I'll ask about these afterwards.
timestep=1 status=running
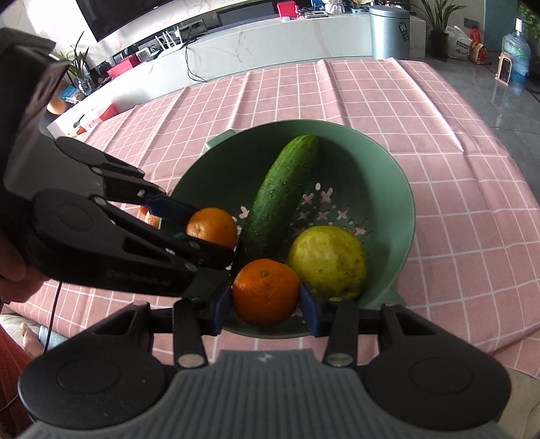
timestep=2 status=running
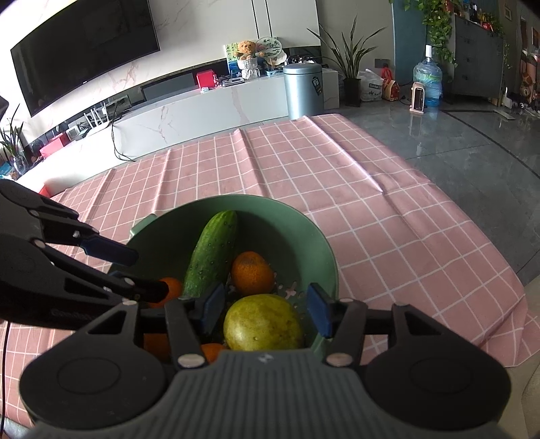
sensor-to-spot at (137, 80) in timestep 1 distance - 152 centimeters.
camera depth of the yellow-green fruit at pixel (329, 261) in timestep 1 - 17 centimeters.
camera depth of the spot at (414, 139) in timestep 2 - 129 centimeters.
